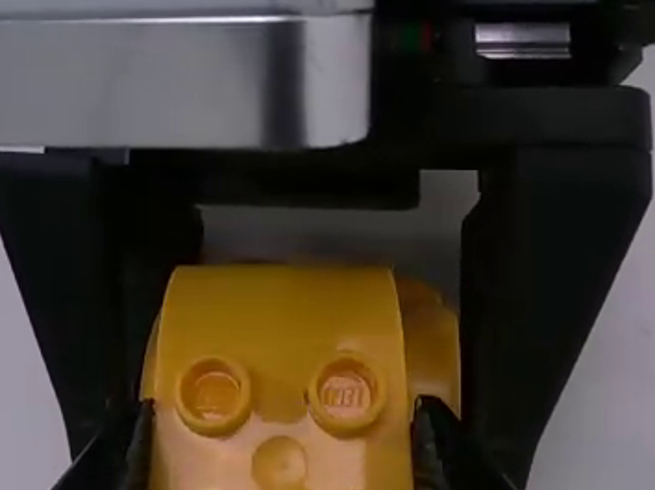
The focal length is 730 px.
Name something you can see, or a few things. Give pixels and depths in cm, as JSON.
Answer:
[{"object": "yellow block", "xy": [278, 465], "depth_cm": 9.0}]

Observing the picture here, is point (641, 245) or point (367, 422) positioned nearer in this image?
point (367, 422)

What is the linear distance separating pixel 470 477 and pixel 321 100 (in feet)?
0.143

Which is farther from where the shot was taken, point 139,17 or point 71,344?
point 71,344

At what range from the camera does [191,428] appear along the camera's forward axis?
0.091 meters

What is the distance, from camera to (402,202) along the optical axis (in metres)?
0.165

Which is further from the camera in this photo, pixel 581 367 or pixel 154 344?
pixel 581 367

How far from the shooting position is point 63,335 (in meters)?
0.118

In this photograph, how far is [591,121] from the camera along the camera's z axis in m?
0.101

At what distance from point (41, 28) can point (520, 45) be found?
7.5 cm

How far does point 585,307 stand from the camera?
10.9cm

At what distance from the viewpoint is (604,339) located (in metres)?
0.161

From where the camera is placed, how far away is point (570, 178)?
4.05 inches

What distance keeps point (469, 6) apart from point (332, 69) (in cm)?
5.3

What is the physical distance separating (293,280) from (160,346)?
20 mm

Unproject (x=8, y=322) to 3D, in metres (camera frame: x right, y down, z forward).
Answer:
(-0.076, 0.019, 0.170)

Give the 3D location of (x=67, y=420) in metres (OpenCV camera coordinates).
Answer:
(-0.044, 0.030, 0.123)

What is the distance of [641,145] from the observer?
101 millimetres
